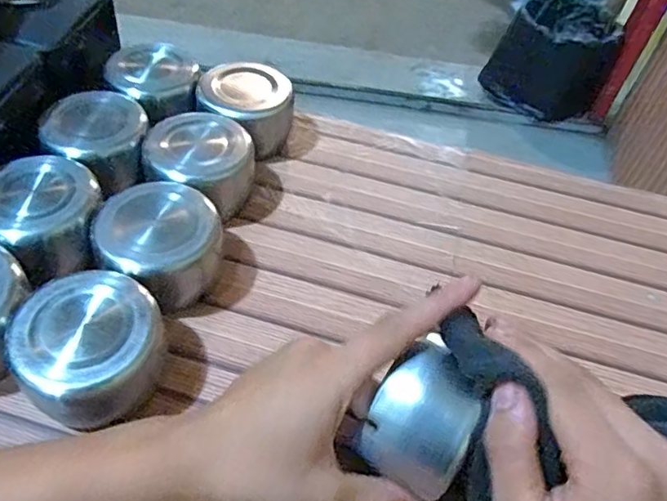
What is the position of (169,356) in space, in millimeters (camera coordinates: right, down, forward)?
(-101, 65, 328)

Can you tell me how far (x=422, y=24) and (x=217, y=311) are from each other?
2.344 meters

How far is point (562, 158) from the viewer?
1.841 m

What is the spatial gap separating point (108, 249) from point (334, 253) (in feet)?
0.536

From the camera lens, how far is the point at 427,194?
0.474 metres

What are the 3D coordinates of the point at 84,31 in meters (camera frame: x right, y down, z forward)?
(-0.212, -0.185, 0.457)

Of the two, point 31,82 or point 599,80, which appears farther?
point 599,80

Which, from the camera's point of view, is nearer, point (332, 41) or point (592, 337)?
point (592, 337)

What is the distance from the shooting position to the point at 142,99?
46.3 cm

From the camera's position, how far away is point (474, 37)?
2360 millimetres

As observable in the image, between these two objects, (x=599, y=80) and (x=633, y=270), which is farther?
(x=599, y=80)

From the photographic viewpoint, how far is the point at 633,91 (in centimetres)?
172.8

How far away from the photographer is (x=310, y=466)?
25.6cm

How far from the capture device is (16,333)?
286mm

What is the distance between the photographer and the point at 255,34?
7.561 ft

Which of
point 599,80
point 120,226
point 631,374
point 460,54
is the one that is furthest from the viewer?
point 460,54

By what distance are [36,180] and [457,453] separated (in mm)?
309

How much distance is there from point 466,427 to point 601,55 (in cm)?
186.0

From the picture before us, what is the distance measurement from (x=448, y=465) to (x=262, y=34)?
7.613 feet

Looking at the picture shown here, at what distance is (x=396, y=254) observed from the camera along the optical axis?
423mm

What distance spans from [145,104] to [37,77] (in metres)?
0.084

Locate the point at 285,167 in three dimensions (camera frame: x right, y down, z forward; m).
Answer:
(-0.043, -0.071, 0.477)

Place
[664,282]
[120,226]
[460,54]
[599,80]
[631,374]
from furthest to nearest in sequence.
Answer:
[460,54] → [599,80] → [664,282] → [631,374] → [120,226]
